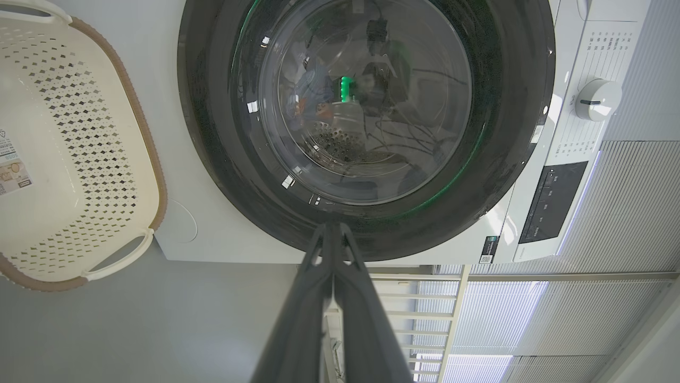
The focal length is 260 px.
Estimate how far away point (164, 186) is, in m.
0.395
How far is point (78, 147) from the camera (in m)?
0.363
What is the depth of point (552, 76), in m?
0.266
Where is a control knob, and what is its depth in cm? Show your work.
Pixel: (597, 99)
Edge pixels: (594, 121), (602, 79)
Apparent size = √((602 - 594)² + (121 - 79)²) = 43 px
Actual size ≈ 4.8 cm
Distance from the camera = focal length · actual size / apparent size = 260 · 4.8 / 43 = 29.0 cm
